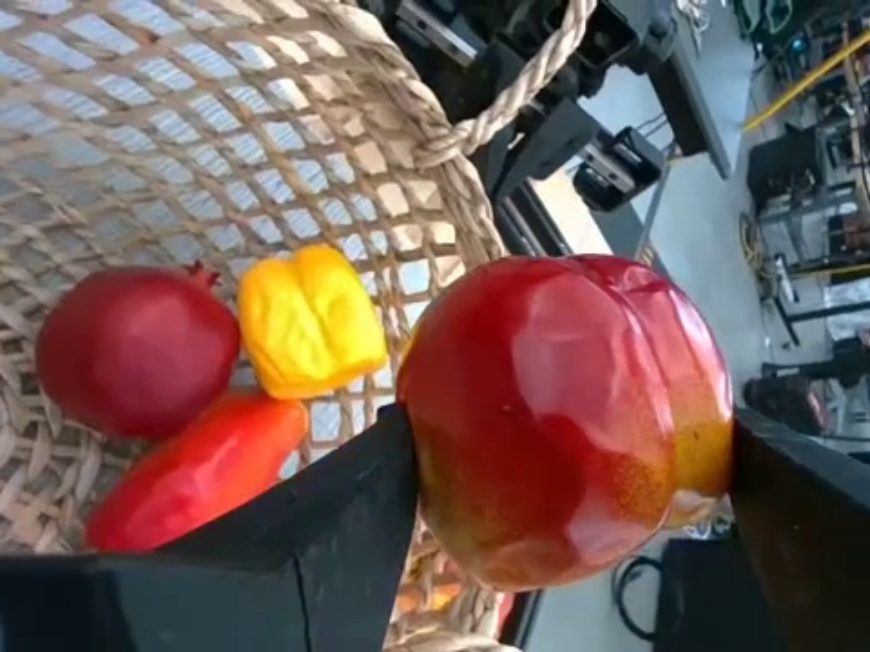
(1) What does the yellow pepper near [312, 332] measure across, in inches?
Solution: 2.6in
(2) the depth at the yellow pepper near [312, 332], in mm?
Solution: 297mm
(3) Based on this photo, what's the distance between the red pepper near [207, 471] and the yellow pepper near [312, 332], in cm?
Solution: 8.0cm
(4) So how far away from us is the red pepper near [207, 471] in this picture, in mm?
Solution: 271mm
